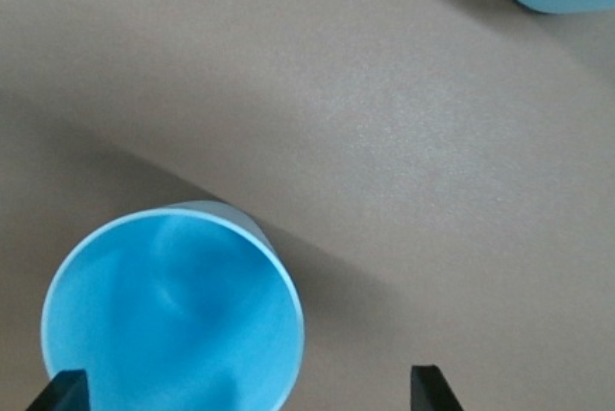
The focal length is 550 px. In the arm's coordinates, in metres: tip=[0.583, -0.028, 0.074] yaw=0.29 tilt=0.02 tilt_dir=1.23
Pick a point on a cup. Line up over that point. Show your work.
Cup: at (174, 304)
Where the gripper would land: (258, 316)
Gap right in the image ~ -0.036 m
Gap up in the image ~ -0.002 m
Image right, in the arm's axes = (cos(yaw), sin(yaw)) = (cos(0.29), sin(0.29)) = (0.958, 0.286)
Image up, in the arm's axes = (-sin(yaw), cos(yaw)) = (-0.286, 0.958)
Move = gap right * image right + gap up * image up = -0.036 * (0.958, 0.286) + (-0.002) * (-0.286, 0.958) = (-0.034, -0.012) m
Target = tip + move = (0.583, -0.028) + (-0.034, -0.012) = (0.549, -0.040) m
Distance to move = sqrt((-0.034)**2 + (-0.012)**2) = 0.036 m
Lined up to begin with (within 0.02 m)? 0.036 >= 0.02, so no
